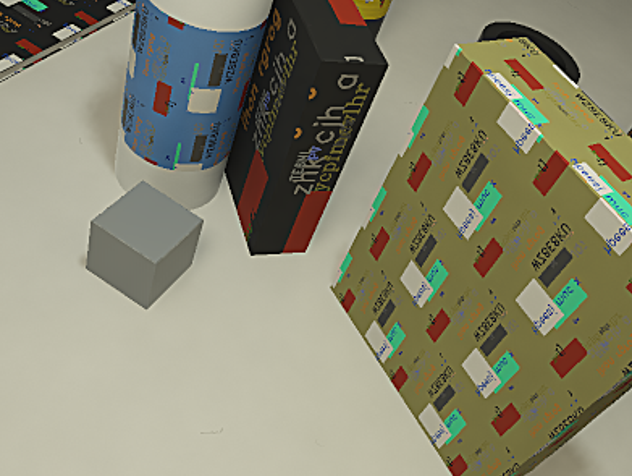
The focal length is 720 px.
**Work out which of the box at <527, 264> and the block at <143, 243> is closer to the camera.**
The box

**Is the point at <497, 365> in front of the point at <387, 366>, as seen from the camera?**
Yep

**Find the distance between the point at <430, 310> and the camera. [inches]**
About 16.4 inches

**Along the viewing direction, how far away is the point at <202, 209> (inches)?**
About 20.2 inches

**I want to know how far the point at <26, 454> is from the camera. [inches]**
About 14.6 inches

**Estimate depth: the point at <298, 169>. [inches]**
About 17.4 inches

